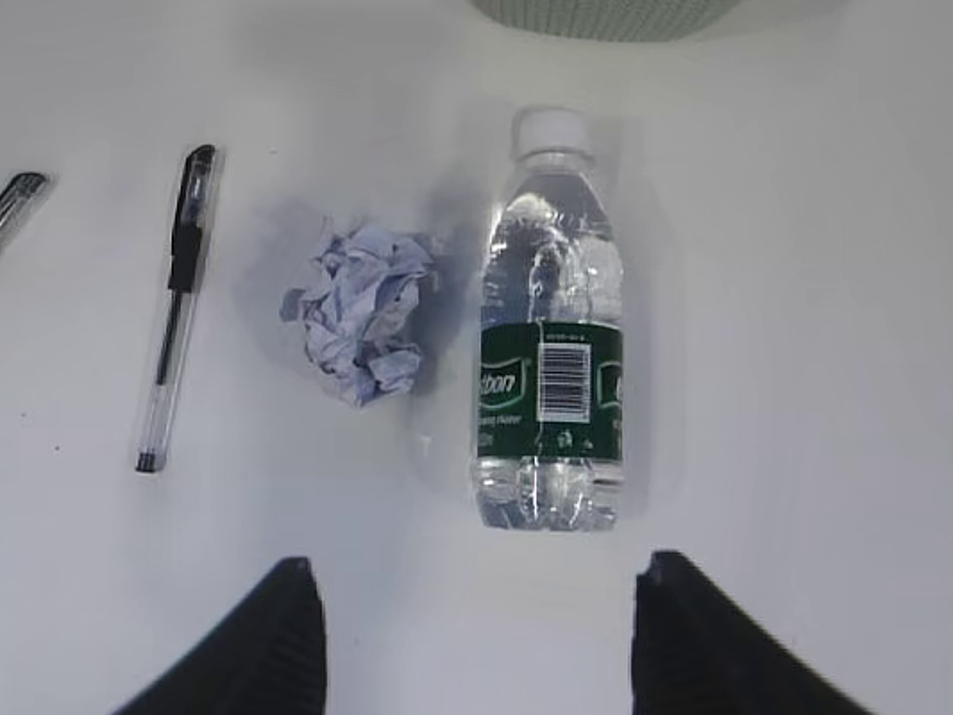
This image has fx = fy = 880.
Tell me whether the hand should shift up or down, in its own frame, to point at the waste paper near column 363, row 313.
It's down.

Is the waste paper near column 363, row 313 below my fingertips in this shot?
No.

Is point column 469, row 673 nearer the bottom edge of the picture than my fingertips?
Yes.

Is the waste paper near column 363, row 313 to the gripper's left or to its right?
Left, no doubt.

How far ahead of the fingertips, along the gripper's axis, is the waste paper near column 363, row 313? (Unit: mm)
226 millimetres more.

